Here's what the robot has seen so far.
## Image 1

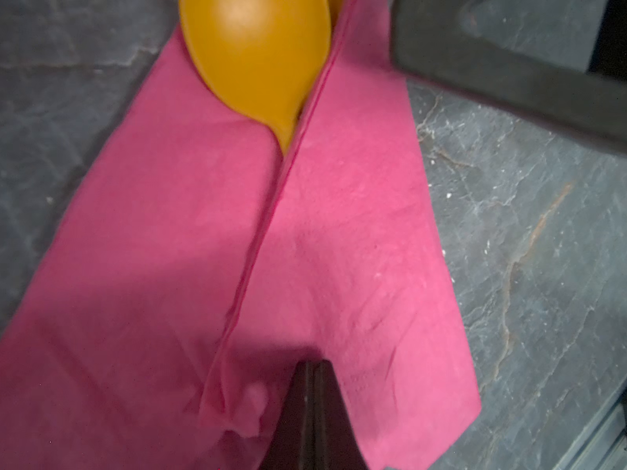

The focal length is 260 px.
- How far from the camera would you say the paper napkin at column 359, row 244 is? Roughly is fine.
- 4 in
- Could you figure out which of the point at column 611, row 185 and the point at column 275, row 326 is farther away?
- the point at column 611, row 185
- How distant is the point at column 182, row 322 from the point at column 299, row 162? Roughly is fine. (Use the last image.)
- 2 in
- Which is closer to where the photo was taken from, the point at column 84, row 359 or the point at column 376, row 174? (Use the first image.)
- the point at column 84, row 359
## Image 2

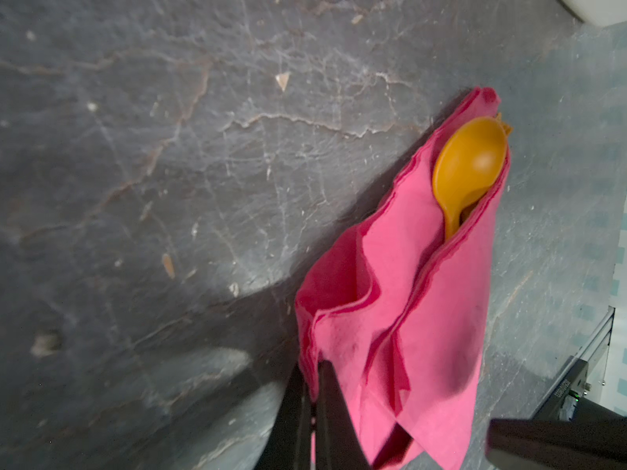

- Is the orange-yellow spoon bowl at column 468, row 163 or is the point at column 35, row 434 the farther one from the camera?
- the orange-yellow spoon bowl at column 468, row 163
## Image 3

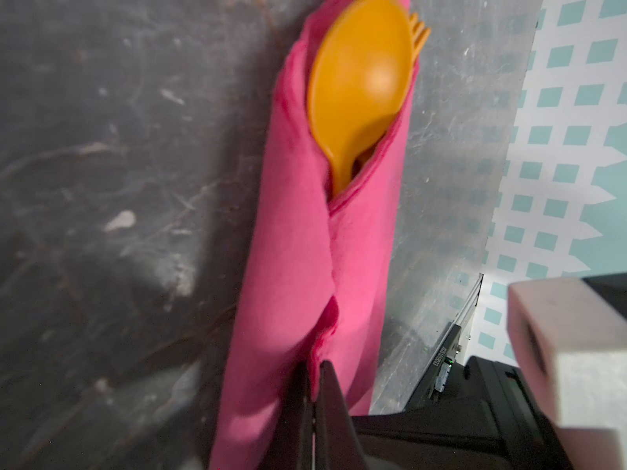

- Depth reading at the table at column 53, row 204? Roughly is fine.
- 2 in
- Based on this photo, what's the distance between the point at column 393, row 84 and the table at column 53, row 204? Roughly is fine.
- 3 in
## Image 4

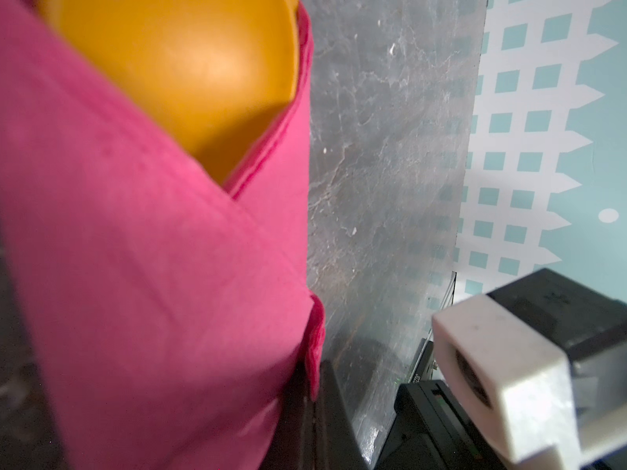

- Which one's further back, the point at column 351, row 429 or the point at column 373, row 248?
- the point at column 373, row 248
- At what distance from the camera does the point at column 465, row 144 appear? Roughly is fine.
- 16 in
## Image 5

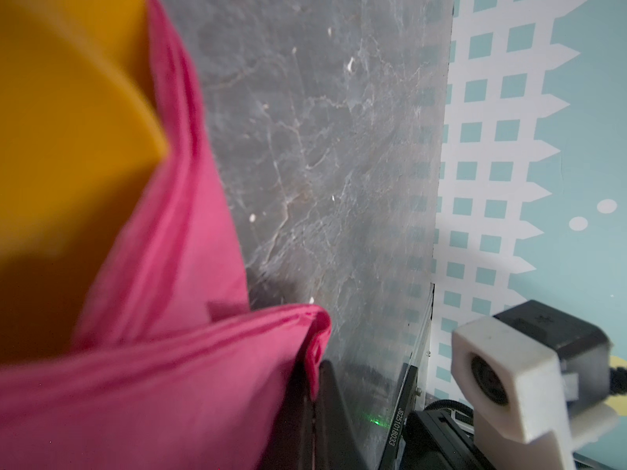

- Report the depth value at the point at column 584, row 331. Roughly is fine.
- 4 in
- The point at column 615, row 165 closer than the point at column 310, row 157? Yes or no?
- no
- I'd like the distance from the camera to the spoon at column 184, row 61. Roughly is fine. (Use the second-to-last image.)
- 2 in
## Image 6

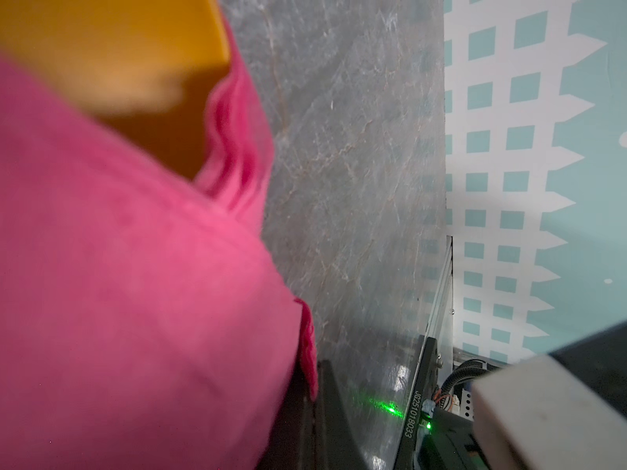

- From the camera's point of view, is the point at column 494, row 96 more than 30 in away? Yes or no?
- no
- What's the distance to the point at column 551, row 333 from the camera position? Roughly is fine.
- 18 in
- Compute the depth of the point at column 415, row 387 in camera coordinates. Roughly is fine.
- 11 in
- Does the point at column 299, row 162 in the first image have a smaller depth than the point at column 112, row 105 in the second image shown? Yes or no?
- no
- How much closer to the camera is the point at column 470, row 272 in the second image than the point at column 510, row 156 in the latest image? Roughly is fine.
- 9 in
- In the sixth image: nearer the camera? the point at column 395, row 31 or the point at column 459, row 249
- the point at column 395, row 31
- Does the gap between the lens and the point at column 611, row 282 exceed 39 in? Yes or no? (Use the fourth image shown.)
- no
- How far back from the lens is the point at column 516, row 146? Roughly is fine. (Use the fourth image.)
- 18 in
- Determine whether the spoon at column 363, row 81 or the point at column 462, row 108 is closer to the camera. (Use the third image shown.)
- the spoon at column 363, row 81
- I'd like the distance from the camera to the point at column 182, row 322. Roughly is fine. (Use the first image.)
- 3 in
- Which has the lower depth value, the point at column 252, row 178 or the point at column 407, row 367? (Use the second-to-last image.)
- the point at column 252, row 178
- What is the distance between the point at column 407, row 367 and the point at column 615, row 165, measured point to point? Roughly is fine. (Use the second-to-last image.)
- 15 in
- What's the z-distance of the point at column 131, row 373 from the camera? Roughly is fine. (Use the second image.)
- 3 in
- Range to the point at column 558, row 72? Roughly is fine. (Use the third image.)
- 18 in
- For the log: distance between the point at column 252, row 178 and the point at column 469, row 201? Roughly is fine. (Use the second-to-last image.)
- 20 in
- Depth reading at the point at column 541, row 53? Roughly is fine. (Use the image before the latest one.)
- 15 in
